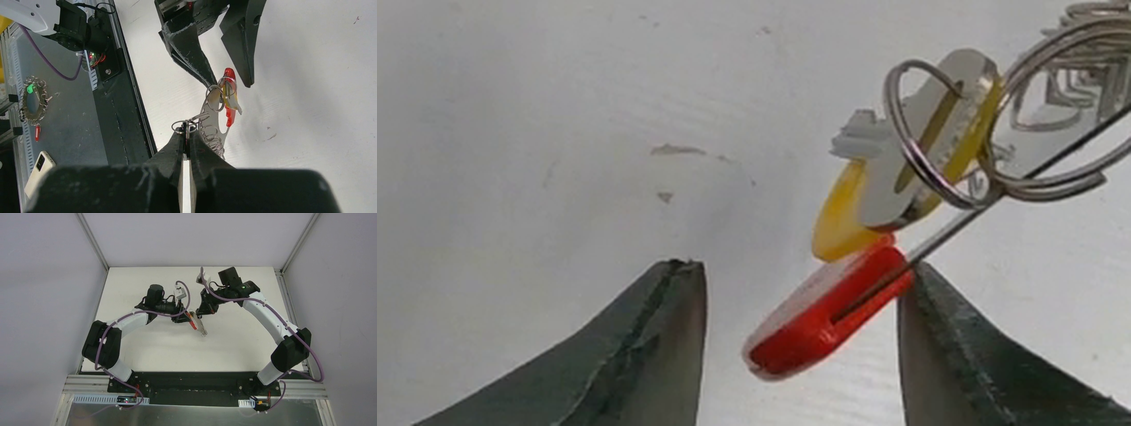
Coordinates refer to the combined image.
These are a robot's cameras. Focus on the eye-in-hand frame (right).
Between the surface at <664, 299> and the surface at <1024, 408>, the distance is 5.4 centimeters.
Between the surface at <972, 338> and the surface at <666, 412>, the distance is 3.8 centimeters.
Comparing the surface at <532, 423> and the surface at <972, 338>, the smaller distance from the camera belongs to the surface at <532, 423>.
The estimated depth of the surface at <1028, 286> from the camera is 31.8 centimeters.
The surface at <532, 423> lies at a distance from the surface at <405, 338> of about 19.3 centimeters.
In terms of distance to the camera, between the surface at <664, 299> and the surface at <405, 338> the larger belongs to the surface at <405, 338>.
The distance between the lens and the surface at <1024, 408> is 8.5 centimeters.
